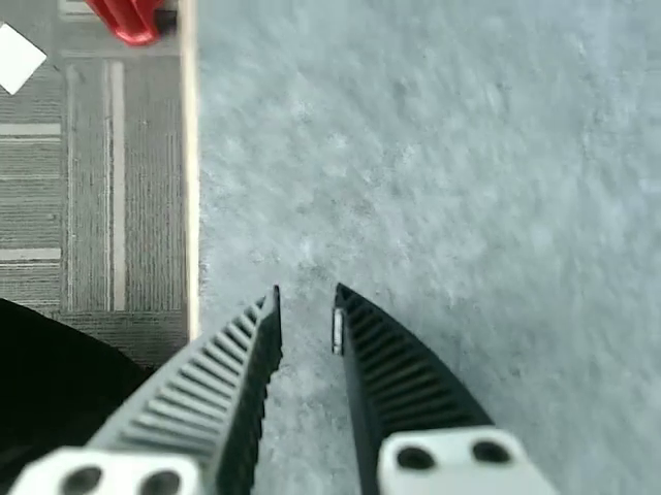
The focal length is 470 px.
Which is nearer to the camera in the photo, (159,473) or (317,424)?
(159,473)

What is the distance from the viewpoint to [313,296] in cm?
18.9

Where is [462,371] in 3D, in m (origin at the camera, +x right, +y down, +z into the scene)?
(0.057, 0.052, 0.190)

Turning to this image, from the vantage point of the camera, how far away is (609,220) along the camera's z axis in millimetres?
185

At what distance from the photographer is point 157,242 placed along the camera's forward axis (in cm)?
103.5

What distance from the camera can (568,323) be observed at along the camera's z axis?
18.7cm

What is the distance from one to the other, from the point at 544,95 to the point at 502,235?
57 millimetres

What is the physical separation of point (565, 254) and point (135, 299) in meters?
1.008

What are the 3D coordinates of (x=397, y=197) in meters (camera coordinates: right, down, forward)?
(0.031, -0.018, 0.187)

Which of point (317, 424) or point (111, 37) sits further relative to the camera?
point (111, 37)

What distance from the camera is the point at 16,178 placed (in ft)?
3.348

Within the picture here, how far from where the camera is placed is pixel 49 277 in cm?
104.4

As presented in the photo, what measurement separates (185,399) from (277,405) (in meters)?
0.109

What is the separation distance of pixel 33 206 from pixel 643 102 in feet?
3.704

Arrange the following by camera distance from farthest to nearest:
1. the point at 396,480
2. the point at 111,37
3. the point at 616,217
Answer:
the point at 111,37 → the point at 616,217 → the point at 396,480

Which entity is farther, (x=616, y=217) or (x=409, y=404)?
(x=616, y=217)

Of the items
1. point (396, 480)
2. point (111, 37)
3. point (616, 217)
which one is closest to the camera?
point (396, 480)

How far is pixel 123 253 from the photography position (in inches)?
40.86

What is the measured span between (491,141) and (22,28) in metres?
1.135

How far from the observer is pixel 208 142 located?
0.189m

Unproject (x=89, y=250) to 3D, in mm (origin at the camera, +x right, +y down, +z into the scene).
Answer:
(-507, 16, 1037)

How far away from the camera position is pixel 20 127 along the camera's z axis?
101.0cm

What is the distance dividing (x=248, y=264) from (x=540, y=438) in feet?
0.447
